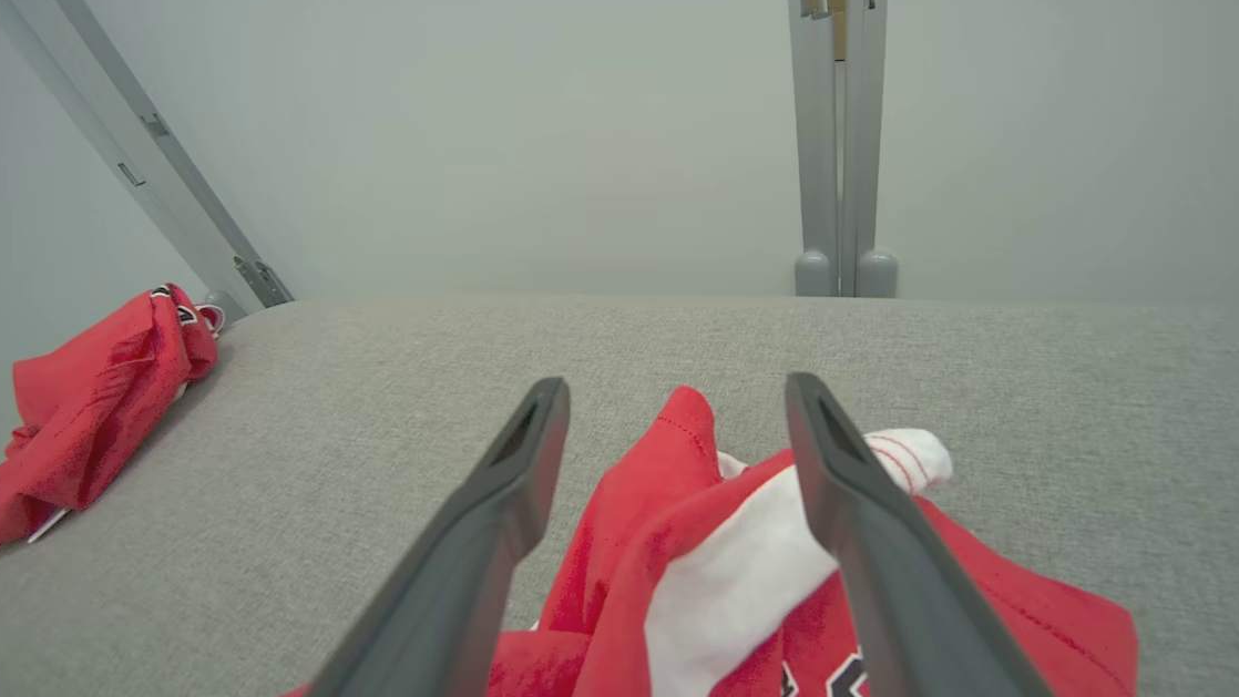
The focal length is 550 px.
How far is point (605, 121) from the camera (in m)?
0.587
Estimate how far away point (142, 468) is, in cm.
32.5
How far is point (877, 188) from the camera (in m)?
0.534
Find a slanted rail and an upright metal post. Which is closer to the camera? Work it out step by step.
Slanted rail: pixel (115, 141), depth ≈ 77.1 cm
Upright metal post: pixel (840, 119), depth ≈ 50.7 cm
Comparison: 50.7 < 77.1
Answer: upright metal post
